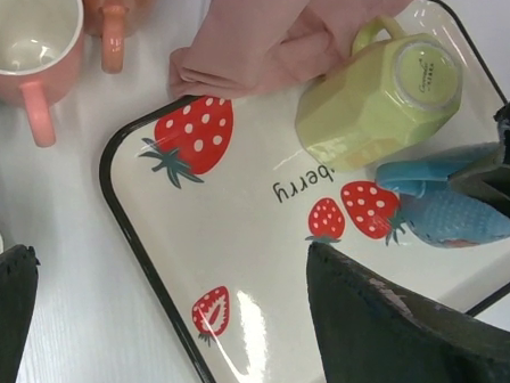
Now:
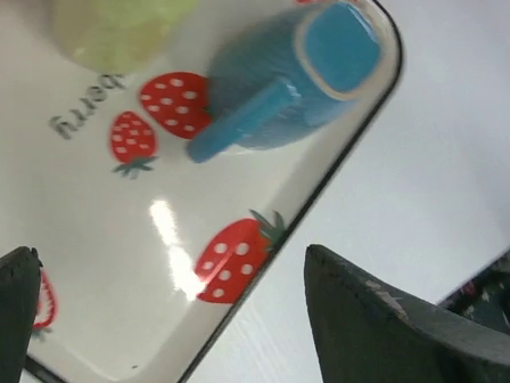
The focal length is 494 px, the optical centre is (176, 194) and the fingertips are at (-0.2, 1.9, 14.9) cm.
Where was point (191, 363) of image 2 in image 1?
out of view
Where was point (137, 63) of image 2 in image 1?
[347, 165]
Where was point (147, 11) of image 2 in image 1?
[394, 133]
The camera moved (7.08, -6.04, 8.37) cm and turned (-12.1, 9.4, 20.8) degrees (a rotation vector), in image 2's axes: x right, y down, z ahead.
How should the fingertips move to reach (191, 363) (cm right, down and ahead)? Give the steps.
Same point in image 1: out of view, so can't triangulate
Estimated depth ≈ 32.3 cm
Right of the camera = (x − centre x) × depth ÷ focal length = (191 − 176) × 32.3 ÷ 494 = 1.0 cm
Down from the camera = (y − centre y) × depth ÷ focal length = (363 − 194) × 32.3 ÷ 494 = 11.0 cm
From the fingertips = (right, down, depth) − fingertips = (1.0, 11.0, 32.3) − (-0.2, 1.9, 14.9) = (1.2, 9.1, 17.4) cm
Between the fingers? no
